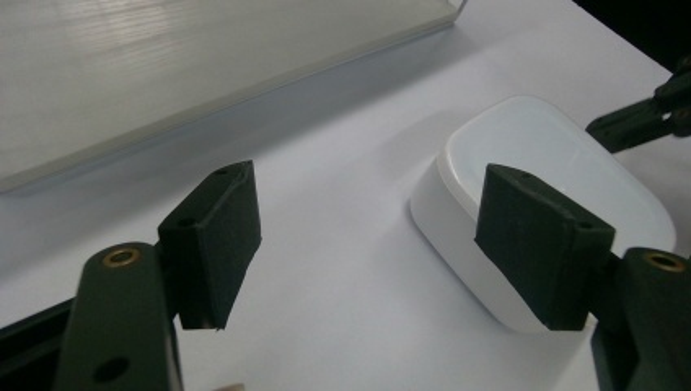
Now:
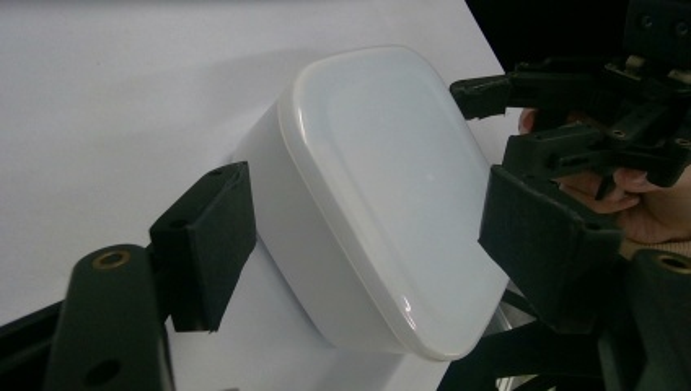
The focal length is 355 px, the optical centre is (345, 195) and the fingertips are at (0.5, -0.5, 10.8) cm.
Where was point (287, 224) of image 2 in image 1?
[456, 237]
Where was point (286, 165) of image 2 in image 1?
[447, 195]
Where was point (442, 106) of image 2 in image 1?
[570, 136]
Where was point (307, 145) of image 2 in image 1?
[458, 181]
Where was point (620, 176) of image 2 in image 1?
out of view
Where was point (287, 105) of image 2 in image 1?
[442, 154]
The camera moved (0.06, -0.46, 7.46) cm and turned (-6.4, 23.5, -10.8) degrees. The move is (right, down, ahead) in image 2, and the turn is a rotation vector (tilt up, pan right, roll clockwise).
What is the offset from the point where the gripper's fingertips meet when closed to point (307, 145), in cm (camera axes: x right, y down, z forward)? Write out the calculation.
Match in image 1: (458, 181)
Lens distortion: small
Without the rotation = (458, 181) rotated by (6.4, -23.5, 10.8) degrees = (314, 149)
Shift in x = 314 - 307 = 7 px, too small to triangulate
Depth by eye ≈ 11.6 cm
Right of the camera = (x - centre x) × depth / focal length = (307 - 345) × 11.6 / 355 = -1.2 cm
Down from the camera = (y - centre y) × depth / focal length = (145 - 195) × 11.6 / 355 = -1.6 cm
Offset = (right, down, depth) - fingertips = (-1.2, -1.6, 11.6) - (0.5, -0.5, 10.8) = (-1.7, -1.1, 0.8) cm
Between the fingers? maybe
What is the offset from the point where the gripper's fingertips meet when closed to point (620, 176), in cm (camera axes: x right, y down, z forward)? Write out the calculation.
Match in image 1: out of view, so can't triangulate
Depth by eye ≈ 19.7 cm
Right of the camera = (x - centre x) × depth / focal length = (620 - 345) × 19.7 / 355 = 15.3 cm
Down from the camera = (y - centre y) × depth / focal length = (176 - 195) × 19.7 / 355 = -1.1 cm
Offset = (right, down, depth) - fingertips = (15.3, -1.1, 19.7) - (0.5, -0.5, 10.8) = (14.8, -0.6, 8.9) cm
Between the fingers? no
